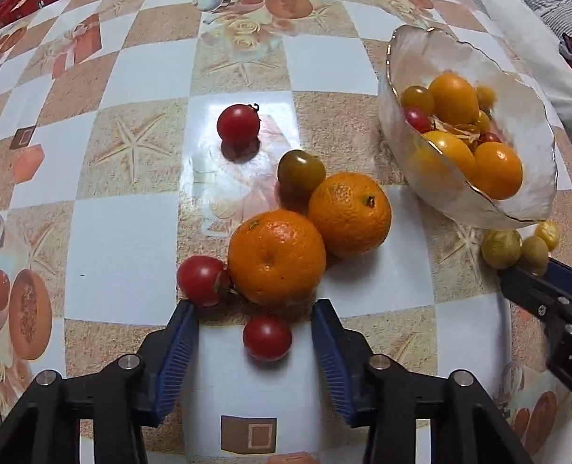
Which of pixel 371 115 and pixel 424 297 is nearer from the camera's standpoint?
pixel 424 297

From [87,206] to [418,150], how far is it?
0.542 ft

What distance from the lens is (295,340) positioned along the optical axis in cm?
12.2

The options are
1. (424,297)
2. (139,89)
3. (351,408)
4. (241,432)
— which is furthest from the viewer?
(139,89)

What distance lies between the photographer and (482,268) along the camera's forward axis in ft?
0.46

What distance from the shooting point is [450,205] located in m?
0.12

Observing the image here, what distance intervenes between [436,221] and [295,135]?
0.09 meters

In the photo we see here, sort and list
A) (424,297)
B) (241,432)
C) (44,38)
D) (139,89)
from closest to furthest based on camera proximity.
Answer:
(241,432)
(424,297)
(139,89)
(44,38)

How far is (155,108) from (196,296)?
118mm

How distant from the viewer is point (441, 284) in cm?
13.6

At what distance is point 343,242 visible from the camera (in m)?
0.11

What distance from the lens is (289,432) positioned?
10.9 centimetres

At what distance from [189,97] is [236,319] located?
5.12 inches

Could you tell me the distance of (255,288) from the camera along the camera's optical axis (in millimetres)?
102

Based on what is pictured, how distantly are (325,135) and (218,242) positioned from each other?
83mm

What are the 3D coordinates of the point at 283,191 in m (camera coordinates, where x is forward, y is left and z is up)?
(0.141, 0.001, 0.020)

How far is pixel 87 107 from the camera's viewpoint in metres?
0.15

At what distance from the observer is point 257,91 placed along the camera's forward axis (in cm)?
16.1

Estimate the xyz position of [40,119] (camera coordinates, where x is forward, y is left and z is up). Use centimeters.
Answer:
(14.6, 17.9, 8.5)

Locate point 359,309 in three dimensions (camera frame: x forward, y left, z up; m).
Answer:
(0.129, -0.035, -0.036)

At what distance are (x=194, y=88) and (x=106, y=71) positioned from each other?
0.08 metres

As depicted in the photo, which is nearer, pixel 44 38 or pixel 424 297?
pixel 424 297
